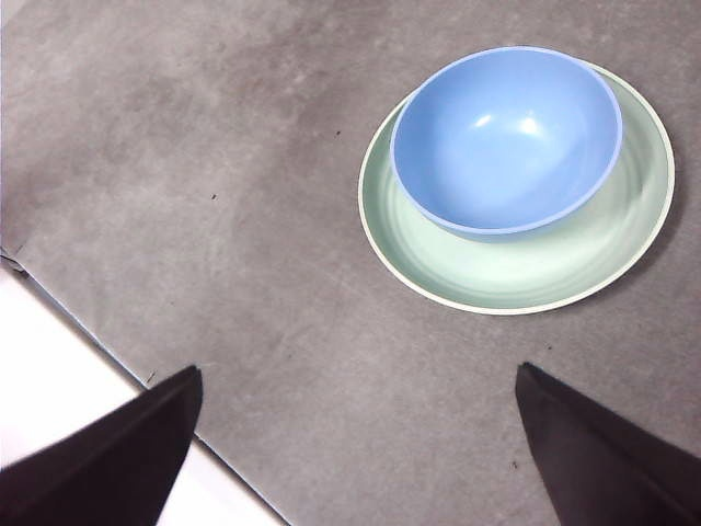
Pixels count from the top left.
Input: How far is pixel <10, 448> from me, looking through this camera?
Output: Maybe 38.8 cm.
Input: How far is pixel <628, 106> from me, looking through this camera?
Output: Maybe 32.8 cm.
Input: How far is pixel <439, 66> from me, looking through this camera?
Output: Maybe 41.5 cm.
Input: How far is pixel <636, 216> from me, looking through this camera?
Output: Maybe 30.6 cm.
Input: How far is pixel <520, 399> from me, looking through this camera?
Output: Maybe 12.0 cm.
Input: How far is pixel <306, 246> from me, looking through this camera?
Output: Maybe 38.4 cm.
